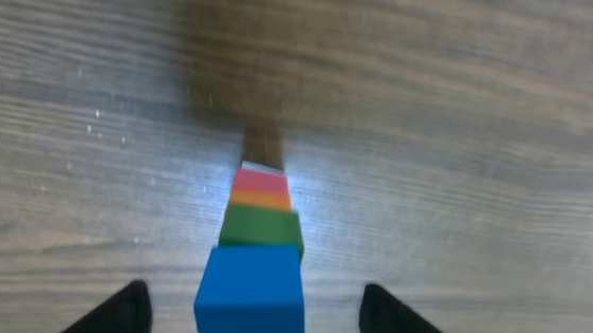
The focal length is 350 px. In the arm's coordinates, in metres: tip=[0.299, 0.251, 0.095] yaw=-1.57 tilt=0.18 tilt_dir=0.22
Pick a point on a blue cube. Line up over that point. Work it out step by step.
Blue cube: pixel (249, 316)
Spot straight below the gripper: (254, 300)
Gap right in the picture: about -0.001 m
Gap up in the picture: about 0.002 m
Picture right, in the arm's axes = (cos(yaw), sin(yaw)) = (cos(-1.57), sin(-1.57)) = (0.001, -1.000)
Picture up, in the arm's axes = (-sin(yaw), cos(yaw)) = (1.000, 0.001)
Move = gap right * picture right + gap up * picture up = -0.001 * (0.001, -1.000) + 0.002 * (1.000, 0.001) = (0.002, 0.001) m
New position = tip + move = (0.299, 0.251) + (0.002, 0.001) = (0.301, 0.252) m
Distance to move = sqrt(0.002^2 + 0.001^2) = 0.002 m
Lined up before moving (within 0.02 m)? 0.002 < 0.02, so yes
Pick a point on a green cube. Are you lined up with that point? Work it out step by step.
Green cube: pixel (262, 226)
Spot straight below the gripper: (254, 300)
Gap right in the picture: about 0.001 m
Gap up in the picture: about 0.009 m
Picture right, in the arm's axes = (cos(yaw), sin(yaw)) = (cos(-1.57), sin(-1.57)) = (0.001, -1.000)
Picture up, in the arm's axes = (-sin(yaw), cos(yaw)) = (1.000, 0.001)
Move = gap right * picture right + gap up * picture up = 0.001 * (0.001, -1.000) + 0.009 * (1.000, 0.001) = (0.009, -0.001) m
New position = tip + move = (0.299, 0.251) + (0.009, -0.001) = (0.308, 0.250) m
Distance to move = sqrt(0.009^2 + (-0.001)^2) = 0.009 m
Lined up (within 0.02 m)? 0.009 < 0.02, so yes
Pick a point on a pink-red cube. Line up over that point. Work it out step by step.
Pink-red cube: pixel (262, 181)
Spot straight below the gripper: (254, 300)
Gap right in the picture: about 0.000 m
Gap up in the picture: about 0.012 m
Picture right, in the arm's axes = (cos(yaw), sin(yaw)) = (cos(-1.57), sin(-1.57)) = (0.001, -1.000)
Picture up, in the arm's axes = (-sin(yaw), cos(yaw)) = (1.000, 0.001)
Move = gap right * picture right + gap up * picture up = 0.000 * (0.001, -1.000) + 0.012 * (1.000, 0.001) = (0.012, 0.000) m
New position = tip + move = (0.299, 0.251) + (0.012, 0.000) = (0.311, 0.251) m
Distance to move = sqrt(0.012^2 + 0.000^2) = 0.012 m
Lined up before moving (within 0.02 m)? 0.012 < 0.02, so yes
